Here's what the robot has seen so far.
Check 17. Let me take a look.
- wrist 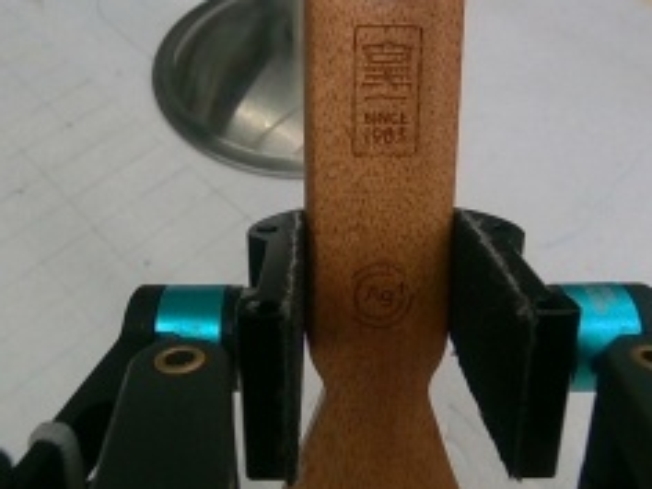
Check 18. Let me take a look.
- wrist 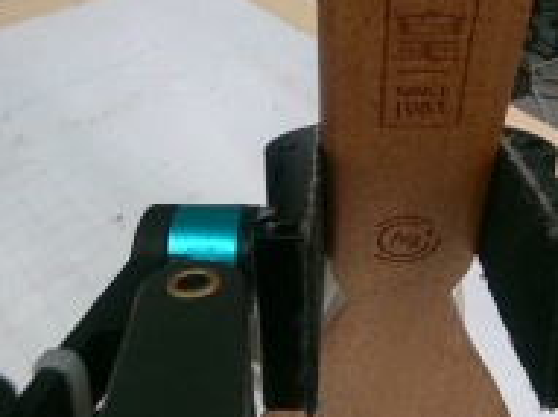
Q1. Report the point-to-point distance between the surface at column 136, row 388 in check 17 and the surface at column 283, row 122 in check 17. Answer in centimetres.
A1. 22.1 centimeters.

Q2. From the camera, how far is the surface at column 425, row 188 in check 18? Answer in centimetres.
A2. 9.1 centimeters.

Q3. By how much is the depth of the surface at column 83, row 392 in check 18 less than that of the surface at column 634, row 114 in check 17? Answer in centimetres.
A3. 22.1 centimeters.

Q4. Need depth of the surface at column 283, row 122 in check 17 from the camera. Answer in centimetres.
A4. 27.2 centimeters.

